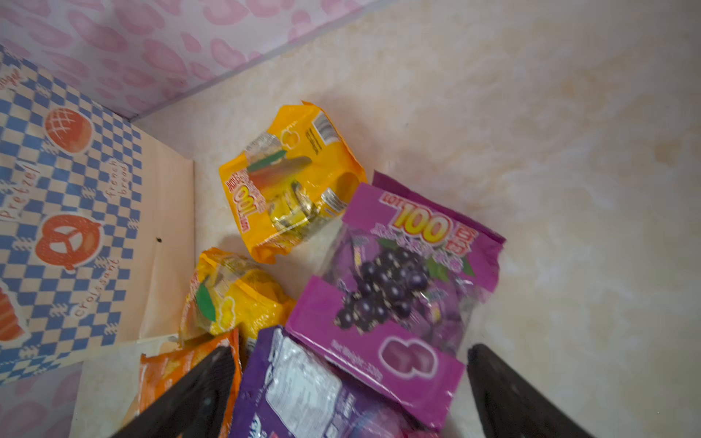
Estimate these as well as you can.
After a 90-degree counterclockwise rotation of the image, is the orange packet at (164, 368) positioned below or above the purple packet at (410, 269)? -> below
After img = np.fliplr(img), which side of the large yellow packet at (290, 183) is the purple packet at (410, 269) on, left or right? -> left
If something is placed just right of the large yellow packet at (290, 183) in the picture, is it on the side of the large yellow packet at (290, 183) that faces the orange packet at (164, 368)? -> no
